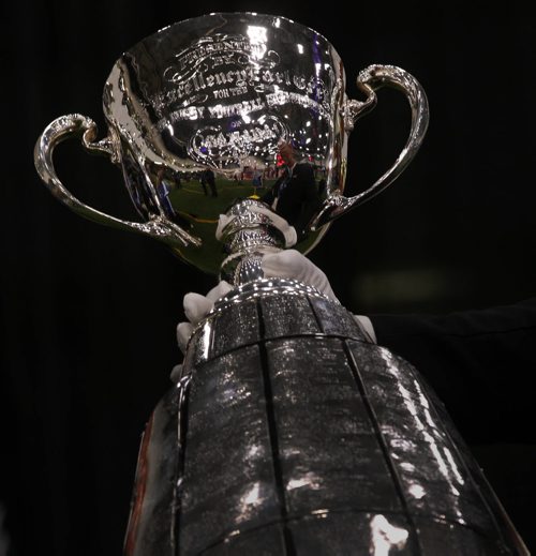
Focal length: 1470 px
the trophy bowl measured length:
34 cm
the trophy base column range from camera:
80 cm
the white glove located at 270,269 aperture needed:
12 cm
